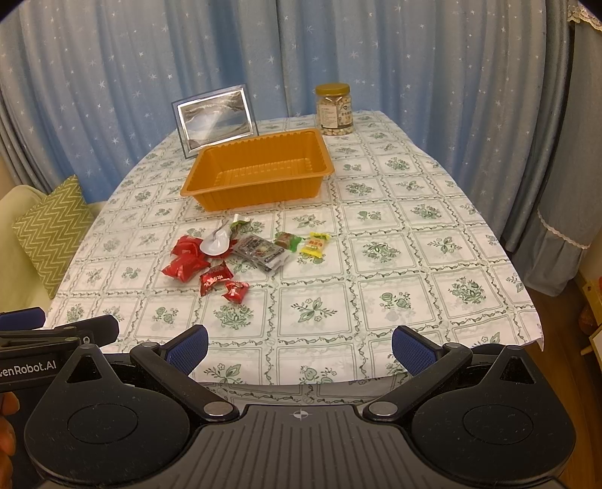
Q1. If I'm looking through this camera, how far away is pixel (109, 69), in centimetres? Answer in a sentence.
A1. Pixel (109, 69) is at a depth of 69.3 cm.

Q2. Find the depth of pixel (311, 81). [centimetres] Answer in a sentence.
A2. Pixel (311, 81) has a depth from the camera of 86.1 cm.

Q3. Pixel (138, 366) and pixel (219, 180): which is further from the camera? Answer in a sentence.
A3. Comparing pixel (138, 366) with pixel (219, 180), the object at greater depth is pixel (219, 180).

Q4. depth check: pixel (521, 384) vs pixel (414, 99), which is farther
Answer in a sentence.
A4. As for pixel (521, 384) and pixel (414, 99), the farther away is pixel (414, 99).

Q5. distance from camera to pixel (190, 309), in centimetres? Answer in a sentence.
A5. Pixel (190, 309) lies at roughly 35.0 cm from the camera.

